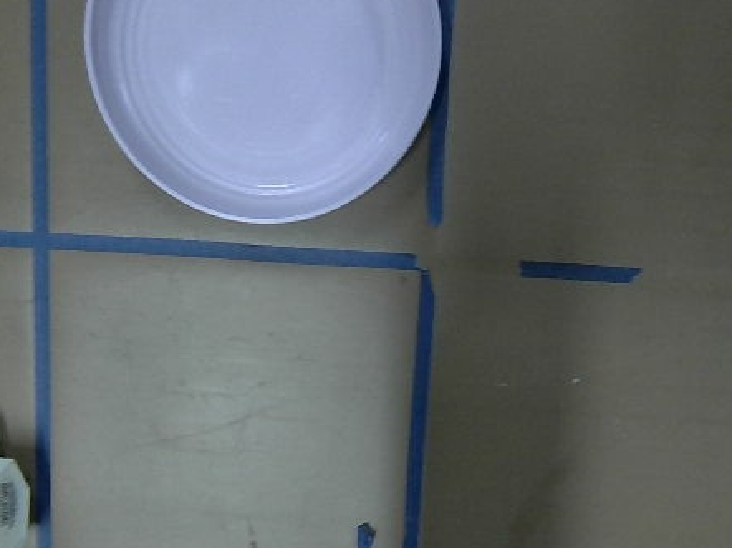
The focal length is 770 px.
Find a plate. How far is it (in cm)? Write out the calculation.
Position in the image: (262, 55)
Edge pixels: (88, 72), (438, 72)
Span in pixels = 438 - 88 = 350 px
Real span: about 19.7 cm
Depth = focal length * real span / span in pixels = 770 * 19.7 / 350 = 43.3 cm
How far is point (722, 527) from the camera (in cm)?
49.8
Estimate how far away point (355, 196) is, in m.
0.441
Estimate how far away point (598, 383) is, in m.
0.483
